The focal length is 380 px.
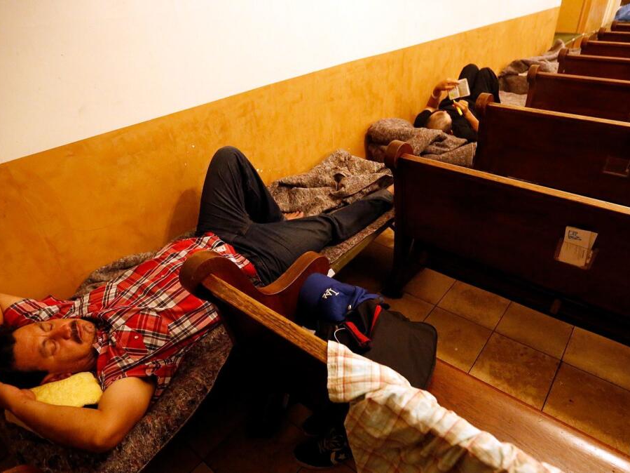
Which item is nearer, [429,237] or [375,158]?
[429,237]

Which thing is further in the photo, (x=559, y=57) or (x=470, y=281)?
(x=559, y=57)

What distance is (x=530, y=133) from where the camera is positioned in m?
1.58

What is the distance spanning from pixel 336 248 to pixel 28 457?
1253 mm

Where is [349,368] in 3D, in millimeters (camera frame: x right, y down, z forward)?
(57, 211, 598)

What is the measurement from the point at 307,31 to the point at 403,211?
1181 millimetres

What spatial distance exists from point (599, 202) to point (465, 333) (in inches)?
34.7

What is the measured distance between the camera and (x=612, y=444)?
1219mm

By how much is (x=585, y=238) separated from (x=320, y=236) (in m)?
1.04

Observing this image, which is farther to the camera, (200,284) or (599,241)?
(599,241)

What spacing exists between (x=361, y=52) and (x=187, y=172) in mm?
1369

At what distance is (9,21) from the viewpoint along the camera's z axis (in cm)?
126

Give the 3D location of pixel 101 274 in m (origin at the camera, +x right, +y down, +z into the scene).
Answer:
(-0.86, 0.16, 1.62)

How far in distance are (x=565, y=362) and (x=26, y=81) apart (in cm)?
226

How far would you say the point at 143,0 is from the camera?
4.92ft

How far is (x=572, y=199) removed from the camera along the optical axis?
103 cm

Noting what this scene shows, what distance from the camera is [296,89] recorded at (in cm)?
212

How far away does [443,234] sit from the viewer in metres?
1.49

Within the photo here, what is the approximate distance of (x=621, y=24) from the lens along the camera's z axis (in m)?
3.47

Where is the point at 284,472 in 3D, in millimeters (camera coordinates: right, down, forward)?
(-99, 803, 1294)

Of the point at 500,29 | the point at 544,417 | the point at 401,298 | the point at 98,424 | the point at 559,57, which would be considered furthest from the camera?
the point at 500,29

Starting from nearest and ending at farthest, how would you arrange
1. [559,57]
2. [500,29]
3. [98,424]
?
[98,424], [559,57], [500,29]

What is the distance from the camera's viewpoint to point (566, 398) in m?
1.37
